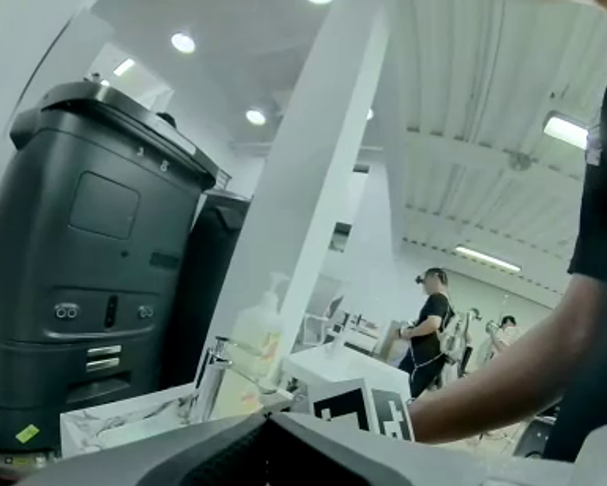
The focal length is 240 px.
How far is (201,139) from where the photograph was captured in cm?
467.8

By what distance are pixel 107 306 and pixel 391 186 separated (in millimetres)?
3389

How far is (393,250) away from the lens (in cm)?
558.9

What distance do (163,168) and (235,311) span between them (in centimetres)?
48.2

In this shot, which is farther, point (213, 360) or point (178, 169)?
point (178, 169)

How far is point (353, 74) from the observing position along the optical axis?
2.647ft

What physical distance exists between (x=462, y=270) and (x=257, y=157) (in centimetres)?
546.7

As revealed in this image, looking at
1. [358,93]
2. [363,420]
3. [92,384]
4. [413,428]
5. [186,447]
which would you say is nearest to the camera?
[186,447]

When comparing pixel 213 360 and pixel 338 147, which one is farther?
pixel 338 147

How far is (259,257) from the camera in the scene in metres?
0.75

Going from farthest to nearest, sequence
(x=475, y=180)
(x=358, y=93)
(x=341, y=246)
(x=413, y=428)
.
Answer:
(x=341, y=246) > (x=475, y=180) > (x=358, y=93) > (x=413, y=428)

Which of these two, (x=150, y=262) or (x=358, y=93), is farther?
(x=358, y=93)

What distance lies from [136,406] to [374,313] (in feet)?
17.09

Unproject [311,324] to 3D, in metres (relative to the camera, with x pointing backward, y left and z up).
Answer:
(-1.554, -0.062, -0.548)

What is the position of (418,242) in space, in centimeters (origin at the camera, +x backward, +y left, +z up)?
(-543.8, -267.8, 7.6)

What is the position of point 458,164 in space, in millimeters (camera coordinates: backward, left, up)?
(-2547, -1753, 930)

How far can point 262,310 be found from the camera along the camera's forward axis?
43.4 cm

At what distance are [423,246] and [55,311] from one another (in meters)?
6.09

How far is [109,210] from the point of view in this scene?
44.1cm

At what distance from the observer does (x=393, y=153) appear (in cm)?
256.4

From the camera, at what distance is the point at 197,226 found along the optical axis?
1010 mm

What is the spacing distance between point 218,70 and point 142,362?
465.5 cm

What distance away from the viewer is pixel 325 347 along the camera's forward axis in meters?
1.14
